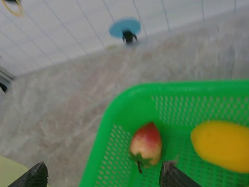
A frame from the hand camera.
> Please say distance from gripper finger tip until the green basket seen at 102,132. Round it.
0.20 metres
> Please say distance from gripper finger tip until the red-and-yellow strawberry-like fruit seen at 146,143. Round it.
0.20 metres
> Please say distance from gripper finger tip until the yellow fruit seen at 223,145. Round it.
0.20 metres
